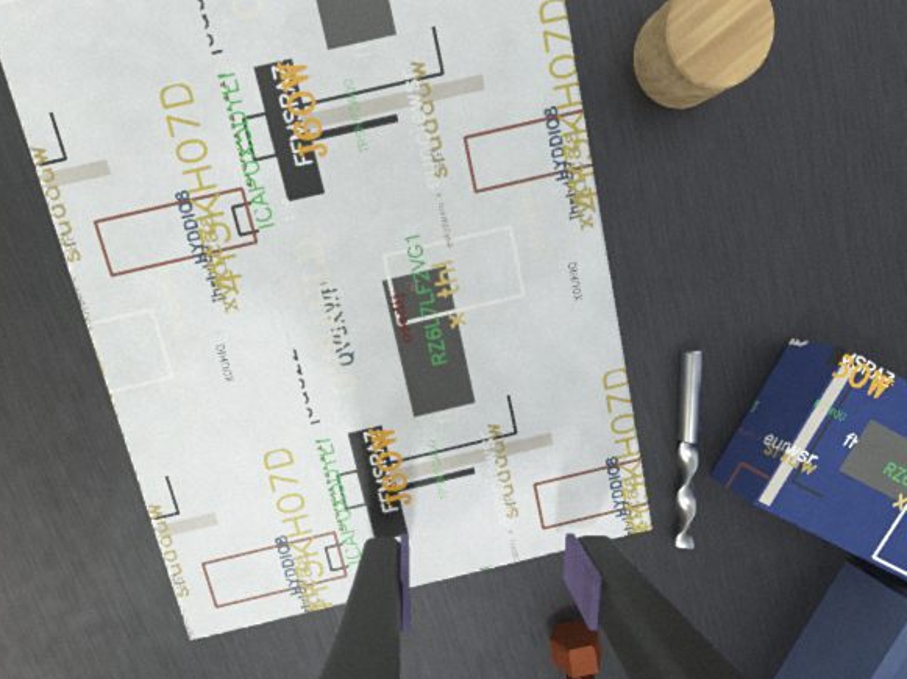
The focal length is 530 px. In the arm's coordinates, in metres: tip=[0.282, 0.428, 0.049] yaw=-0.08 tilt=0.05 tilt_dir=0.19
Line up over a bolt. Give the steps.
Bolt: pixel (579, 665)
Where the gripper would land: (478, 534)
Error right in the picture ~ 0.048 m
Error up in the picture ~ -0.081 m
Picture right, in the arm's axes = (cos(yaw), sin(yaw)) = (cos(-0.08), sin(-0.08)) = (0.997, -0.080)
Picture up, in the arm's axes = (-sin(yaw), cos(yaw)) = (0.080, 0.997)
Move = error right * picture right + error up * picture up = 0.048 * (0.997, -0.080) + (-0.081) * (0.080, 0.997) = (0.041, -0.085) m
New position = tip + move = (0.282, 0.428) + (0.041, -0.085) = (0.323, 0.343) m
Length of the move = sqrt(0.041**2 + (-0.085)**2) = 0.094 m
Lined up before the move (within 0.02 m)? 0.094 >= 0.02, so no
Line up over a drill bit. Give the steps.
Drill bit: pixel (689, 439)
Where the gripper would land: (478, 534)
Error right in the picture ~ 0.086 m
Error up in the picture ~ -0.004 m
Picture right, in the arm's axes = (cos(yaw), sin(yaw)) = (cos(-0.08), sin(-0.08)) = (0.997, -0.080)
Picture up, in the arm's axes = (-sin(yaw), cos(yaw)) = (0.080, 0.997)
Move = error right * picture right + error up * picture up = 0.086 * (0.997, -0.080) + (-0.004) * (0.080, 0.997) = (0.085, -0.011) m
New position = tip + move = (0.282, 0.428) + (0.085, -0.011) = (0.367, 0.417) m
Length of the move = sqrt(0.085**2 + (-0.011)**2) = 0.086 m
Lined up before the move (within 0.02 m)? 0.086 >= 0.02, so no
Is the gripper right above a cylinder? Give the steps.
Cylinder: pixel (704, 39)
Where the gripper would land: (478, 534)
Error right in the picture ~ 0.072 m
Error up in the picture ~ 0.117 m
Picture right, in the arm's axes = (cos(yaw), sin(yaw)) = (cos(-0.08), sin(-0.08)) = (0.997, -0.080)
Picture up, in the arm's axes = (-sin(yaw), cos(yaw)) = (0.080, 0.997)
Move = error right * picture right + error up * picture up = 0.072 * (0.997, -0.080) + 0.117 * (0.080, 0.997) = (0.081, 0.111) m
New position = tip + move = (0.282, 0.428) + (0.081, 0.111) = (0.363, 0.539) m
Length of the move = sqrt(0.081**2 + 0.111**2) = 0.137 m
Lined up (within 0.02 m)? 0.137 >= 0.02, so no
